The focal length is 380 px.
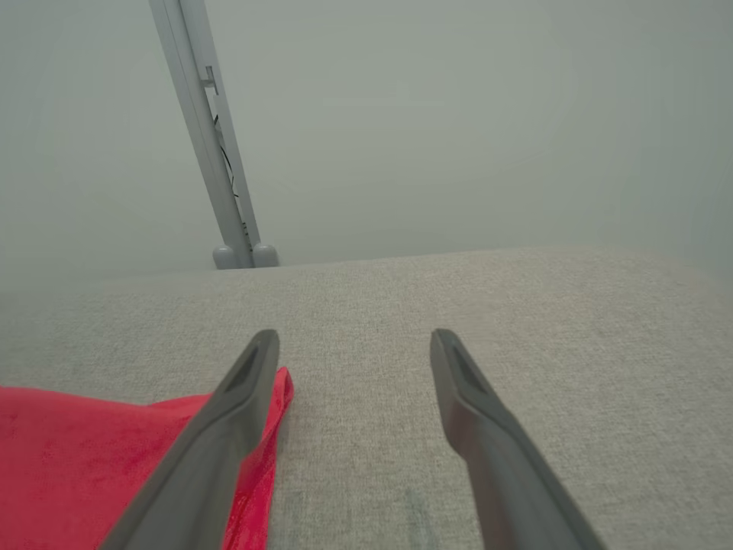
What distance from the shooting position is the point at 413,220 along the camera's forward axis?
63.4 cm

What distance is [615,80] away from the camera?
21.02 inches

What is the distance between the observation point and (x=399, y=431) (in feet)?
0.554

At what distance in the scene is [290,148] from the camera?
0.569 metres

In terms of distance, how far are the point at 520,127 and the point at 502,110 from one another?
3.8 centimetres

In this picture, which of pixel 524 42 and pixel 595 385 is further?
pixel 524 42

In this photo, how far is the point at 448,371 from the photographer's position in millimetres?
89

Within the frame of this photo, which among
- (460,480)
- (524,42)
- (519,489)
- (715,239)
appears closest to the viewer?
(519,489)

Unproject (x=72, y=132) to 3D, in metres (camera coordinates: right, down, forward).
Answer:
(-0.437, -0.213, 0.542)

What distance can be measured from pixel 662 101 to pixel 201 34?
0.633 meters

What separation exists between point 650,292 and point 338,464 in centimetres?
24.5

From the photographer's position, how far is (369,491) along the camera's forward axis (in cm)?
14.5

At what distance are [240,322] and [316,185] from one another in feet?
1.288

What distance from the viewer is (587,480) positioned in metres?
0.149

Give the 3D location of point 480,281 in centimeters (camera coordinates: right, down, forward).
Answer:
(8.6, 0.5, 29.0)

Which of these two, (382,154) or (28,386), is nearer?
(28,386)

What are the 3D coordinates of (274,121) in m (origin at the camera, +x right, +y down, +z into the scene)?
(-0.134, -0.220, 0.549)

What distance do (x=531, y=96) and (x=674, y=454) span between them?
20.10 inches

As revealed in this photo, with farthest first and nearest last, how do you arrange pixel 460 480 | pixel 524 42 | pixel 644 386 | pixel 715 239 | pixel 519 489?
1. pixel 715 239
2. pixel 524 42
3. pixel 644 386
4. pixel 460 480
5. pixel 519 489

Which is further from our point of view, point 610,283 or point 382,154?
point 382,154

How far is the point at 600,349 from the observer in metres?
0.216

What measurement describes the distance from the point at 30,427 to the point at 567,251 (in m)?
0.386

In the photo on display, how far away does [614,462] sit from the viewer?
0.155 meters
